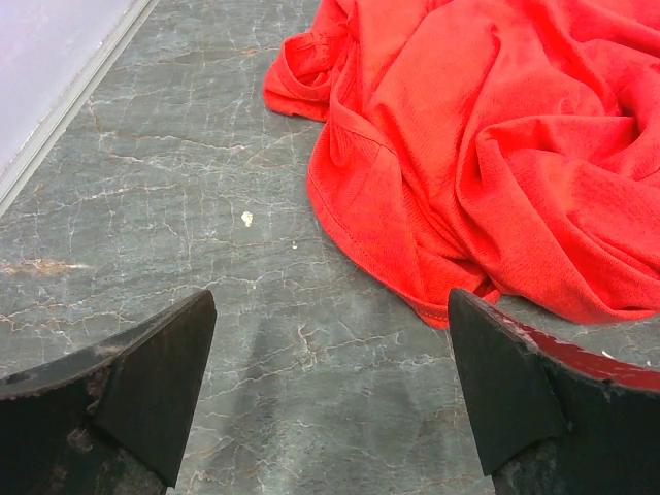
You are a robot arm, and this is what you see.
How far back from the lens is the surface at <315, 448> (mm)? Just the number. 178
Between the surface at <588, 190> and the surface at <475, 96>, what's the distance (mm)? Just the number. 81
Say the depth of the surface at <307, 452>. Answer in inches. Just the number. 7.0
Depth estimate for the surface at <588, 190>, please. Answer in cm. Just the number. 19.8
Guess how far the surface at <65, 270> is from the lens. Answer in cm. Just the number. 22.5
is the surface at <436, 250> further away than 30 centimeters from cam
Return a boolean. False
